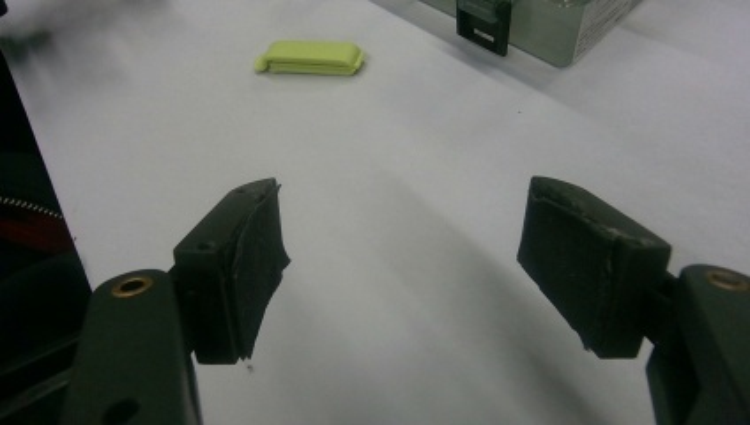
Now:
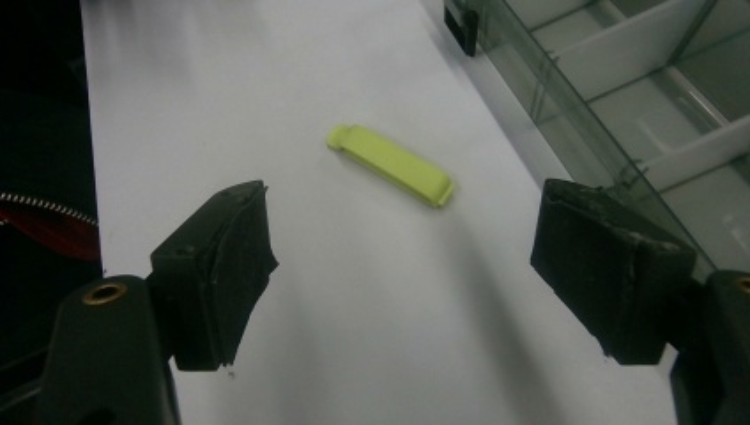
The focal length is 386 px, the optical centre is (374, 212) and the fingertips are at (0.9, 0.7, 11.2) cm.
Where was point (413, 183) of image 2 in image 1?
[330, 57]
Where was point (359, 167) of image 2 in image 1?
[286, 75]
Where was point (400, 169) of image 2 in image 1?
[317, 53]
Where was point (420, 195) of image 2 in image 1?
[338, 67]
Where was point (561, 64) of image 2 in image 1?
out of view
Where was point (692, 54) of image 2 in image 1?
out of view
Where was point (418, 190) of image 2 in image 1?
[336, 60]
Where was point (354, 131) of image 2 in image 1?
[274, 45]
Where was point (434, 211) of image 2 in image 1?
[354, 77]
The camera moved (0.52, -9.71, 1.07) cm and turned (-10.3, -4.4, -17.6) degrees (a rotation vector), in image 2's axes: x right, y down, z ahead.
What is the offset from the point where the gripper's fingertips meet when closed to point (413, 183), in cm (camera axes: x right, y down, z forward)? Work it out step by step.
Match in image 1: (330, 57)
Lens distortion: small
Corrected for the turn = (330, 57) rotated by (10.3, 4.4, 17.6) degrees = (421, -32)
Disparity in y = -32 − 183 = -215 px
Pixels from centre = -32 − 212 = -244 px
Depth = (focal length × move down − pixels from centre × move ahead) / disparity = (386 × (-9.71) − (-244) × 1.07) / (-215) = (-3748.06 − (-261.08)) / (-215) = -3486.98 / (-215) = 16.2 cm
Right of the camera = (x − centre x) × depth / focal length = (413 − 374) × 16.2 / 386 = 1.6 cm
Down from the camera = (y − centre y) × depth / focal length = (183 − 212) × 16.2 / 386 = -1.2 cm
Offset = (right, down, depth) − fingertips = (1.6, -1.2, 16.2) − (0.9, 0.7, 11.2) = (0.7, -1.9, 5.0) cm
If I closed now, would that point be between the fingertips? no
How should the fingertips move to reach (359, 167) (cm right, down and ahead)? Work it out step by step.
Match in image 1: (286, 75)
Lens distortion: small
Corrected for the turn = (286, 75) rotated by (10.3, 4.4, 17.6) degrees = (370, -24)
Disparity in y = -24 − 167 = -191 px
Pixels from centre = -24 − 212 = -236 px
Depth = (focal length × move down − pixels from centre × move ahead) / disparity = (386 × (-9.71) − (-236) × 1.07) / (-191) = (-3748.06 − (-252.52)) / (-191) = -3495.54 / (-191) = 18.3 cm
Right of the camera = (x − centre x) × depth / focal length = (359 − 374) × 18.3 / 386 = -0.7 cm
Down from the camera = (y − centre y) × depth / focal length = (167 − 212) × 18.3 / 386 = -2.1 cm
Offset = (right, down, depth) − fingertips = (-0.7, -2.1, 18.3) − (0.9, 0.7, 11.2) = (-1.6, -2.8, 7.1) cm
If I closed now, would that point be between the fingertips? no
